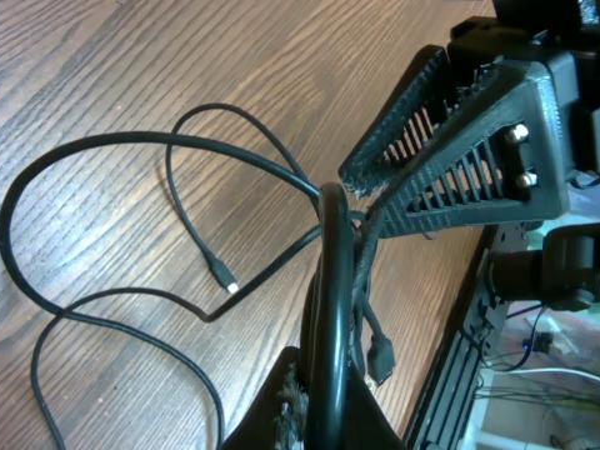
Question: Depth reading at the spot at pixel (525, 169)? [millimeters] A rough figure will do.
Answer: 152 mm

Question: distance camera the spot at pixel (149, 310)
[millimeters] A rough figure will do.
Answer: 326 mm

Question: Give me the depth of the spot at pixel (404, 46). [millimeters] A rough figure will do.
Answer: 544 mm

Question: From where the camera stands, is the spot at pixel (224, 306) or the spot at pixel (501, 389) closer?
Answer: the spot at pixel (224, 306)

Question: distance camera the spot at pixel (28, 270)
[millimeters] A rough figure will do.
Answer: 290 mm

